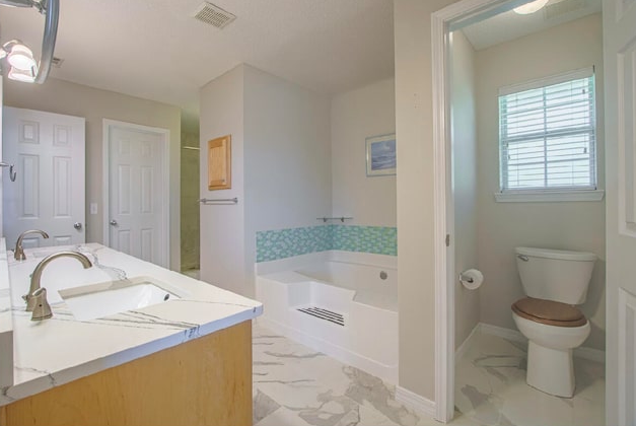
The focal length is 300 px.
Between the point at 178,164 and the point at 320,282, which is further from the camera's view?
the point at 178,164

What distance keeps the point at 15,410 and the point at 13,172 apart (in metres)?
2.92

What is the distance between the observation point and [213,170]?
2.92m

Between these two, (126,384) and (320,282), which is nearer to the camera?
(126,384)

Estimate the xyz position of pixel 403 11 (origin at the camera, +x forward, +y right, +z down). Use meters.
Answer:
(1.52, 0.44, -1.04)

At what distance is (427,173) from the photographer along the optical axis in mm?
1439

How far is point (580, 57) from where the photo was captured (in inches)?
79.1

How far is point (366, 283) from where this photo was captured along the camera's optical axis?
9.93 feet

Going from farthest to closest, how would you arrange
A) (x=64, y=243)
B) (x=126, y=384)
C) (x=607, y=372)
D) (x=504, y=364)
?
(x=64, y=243) → (x=504, y=364) → (x=607, y=372) → (x=126, y=384)

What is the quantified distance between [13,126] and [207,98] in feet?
5.38

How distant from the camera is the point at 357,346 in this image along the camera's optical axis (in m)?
1.92

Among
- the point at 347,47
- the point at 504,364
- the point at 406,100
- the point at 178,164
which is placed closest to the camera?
the point at 406,100

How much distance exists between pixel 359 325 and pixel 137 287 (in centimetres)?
131

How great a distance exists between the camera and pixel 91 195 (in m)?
3.16

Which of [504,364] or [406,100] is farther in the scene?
[504,364]

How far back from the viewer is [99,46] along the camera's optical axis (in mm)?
2305

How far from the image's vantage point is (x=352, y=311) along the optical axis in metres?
1.99

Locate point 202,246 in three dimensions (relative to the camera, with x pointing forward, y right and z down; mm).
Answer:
(3117, -1222, 359)

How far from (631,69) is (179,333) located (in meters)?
1.52

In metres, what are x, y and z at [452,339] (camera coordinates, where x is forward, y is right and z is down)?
(1.45, 0.66, 0.62)

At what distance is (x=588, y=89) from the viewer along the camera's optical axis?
6.52 ft

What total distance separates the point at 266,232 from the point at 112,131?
87.0 inches

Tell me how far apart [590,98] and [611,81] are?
4.24 feet
